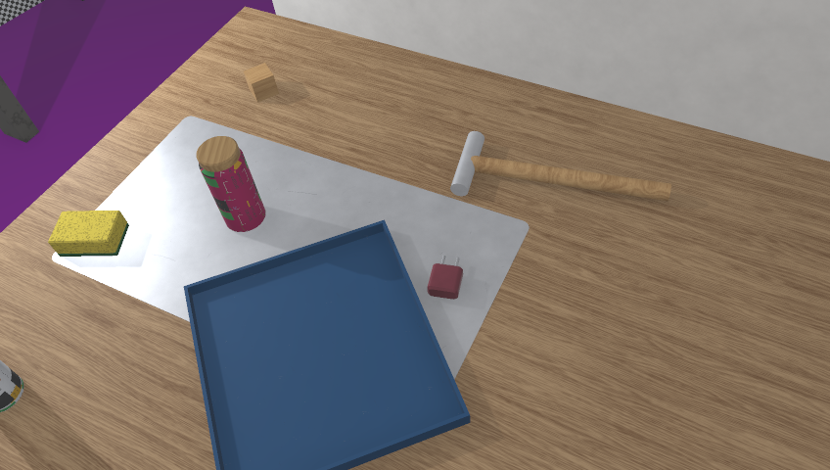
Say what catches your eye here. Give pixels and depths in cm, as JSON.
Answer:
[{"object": "sponge", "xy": [89, 233], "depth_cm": 98.1}, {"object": "cube", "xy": [261, 82], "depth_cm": 115.7}]

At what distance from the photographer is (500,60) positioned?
4.166ft

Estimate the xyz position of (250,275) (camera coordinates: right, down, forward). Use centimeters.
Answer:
(-22.6, 5.6, 95.1)

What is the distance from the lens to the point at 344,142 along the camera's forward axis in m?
1.103

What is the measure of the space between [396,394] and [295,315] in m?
0.178

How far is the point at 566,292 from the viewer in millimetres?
897

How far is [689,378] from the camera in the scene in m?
0.810

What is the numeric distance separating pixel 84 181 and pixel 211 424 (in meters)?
0.513

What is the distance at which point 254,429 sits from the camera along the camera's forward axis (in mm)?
813

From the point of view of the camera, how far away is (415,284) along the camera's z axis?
3.030 ft

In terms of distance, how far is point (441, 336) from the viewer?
872 mm

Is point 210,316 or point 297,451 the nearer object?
point 297,451

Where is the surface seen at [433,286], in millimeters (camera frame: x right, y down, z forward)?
(23, 66, 892)

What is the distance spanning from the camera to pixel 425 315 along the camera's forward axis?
34.15 inches

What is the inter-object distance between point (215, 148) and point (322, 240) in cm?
18.6

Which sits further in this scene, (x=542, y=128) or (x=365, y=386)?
(x=542, y=128)

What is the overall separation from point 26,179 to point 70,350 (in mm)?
1769
